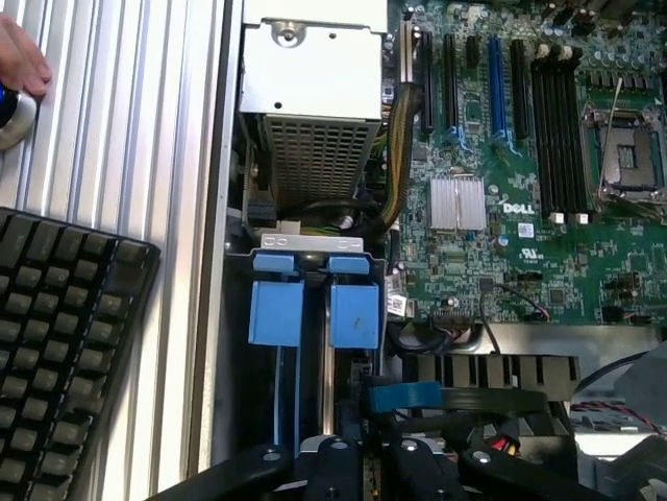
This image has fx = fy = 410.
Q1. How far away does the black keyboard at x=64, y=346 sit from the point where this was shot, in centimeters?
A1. about 27.4 cm

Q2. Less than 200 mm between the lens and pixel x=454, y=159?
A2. no

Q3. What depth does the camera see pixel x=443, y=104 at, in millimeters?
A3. about 345 mm

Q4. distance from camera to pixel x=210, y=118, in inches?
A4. about 13.9 in

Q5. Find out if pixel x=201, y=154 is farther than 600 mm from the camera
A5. no

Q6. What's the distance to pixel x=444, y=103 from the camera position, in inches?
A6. about 13.6 in

